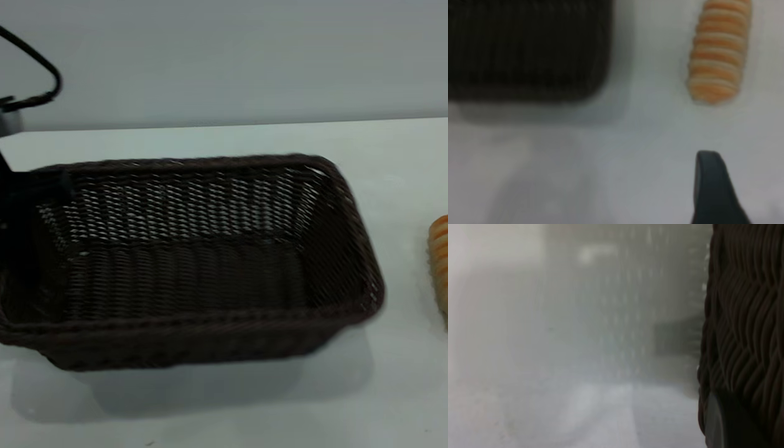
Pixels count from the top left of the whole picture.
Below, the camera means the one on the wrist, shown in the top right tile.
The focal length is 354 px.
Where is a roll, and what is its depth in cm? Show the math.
Location: (719, 44)
Edge pixels: (692, 40), (747, 51)
Span in the image = sqrt((747 - 692)^2 + (51 - 40)^2) = 56 px
Real span ≈ 6.5 cm
Depth = focal length * real span / span in the image = 354 * 6.5 / 56 = 41.1 cm
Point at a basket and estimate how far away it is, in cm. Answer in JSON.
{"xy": [523, 26], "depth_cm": 50.3}
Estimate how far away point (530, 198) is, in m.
0.429
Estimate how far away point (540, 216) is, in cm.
41.9
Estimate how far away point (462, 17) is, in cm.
52.2
